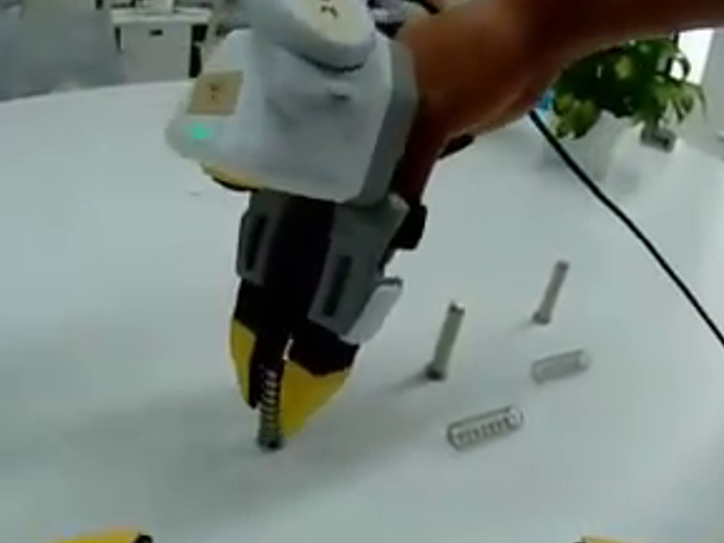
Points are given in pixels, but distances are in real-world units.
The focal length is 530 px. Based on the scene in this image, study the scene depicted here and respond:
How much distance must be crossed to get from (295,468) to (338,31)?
22.1cm

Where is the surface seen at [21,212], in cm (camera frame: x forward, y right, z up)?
(47.1, -35.4, 6.6)

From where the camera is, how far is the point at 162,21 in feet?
8.45

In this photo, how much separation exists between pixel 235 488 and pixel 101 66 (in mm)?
1276

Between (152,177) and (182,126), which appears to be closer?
(182,126)

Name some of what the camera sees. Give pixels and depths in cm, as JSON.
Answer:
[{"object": "metal pin", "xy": [265, 405], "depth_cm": 26.8}]

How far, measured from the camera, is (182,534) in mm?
224

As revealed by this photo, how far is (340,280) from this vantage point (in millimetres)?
223

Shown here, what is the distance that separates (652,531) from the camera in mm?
256

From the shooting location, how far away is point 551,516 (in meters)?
0.26

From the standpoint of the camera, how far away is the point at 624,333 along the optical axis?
44.9 cm

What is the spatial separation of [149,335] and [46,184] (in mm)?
324

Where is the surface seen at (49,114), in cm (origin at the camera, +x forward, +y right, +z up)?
(78.5, -54.4, 28.1)

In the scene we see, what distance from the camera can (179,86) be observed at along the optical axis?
3.349ft

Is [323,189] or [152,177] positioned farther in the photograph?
[152,177]

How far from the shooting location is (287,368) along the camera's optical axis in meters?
0.24

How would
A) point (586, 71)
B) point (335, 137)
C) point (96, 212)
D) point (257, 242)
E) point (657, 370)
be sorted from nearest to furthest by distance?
1. point (335, 137)
2. point (257, 242)
3. point (657, 370)
4. point (96, 212)
5. point (586, 71)

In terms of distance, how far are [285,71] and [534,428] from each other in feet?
0.91
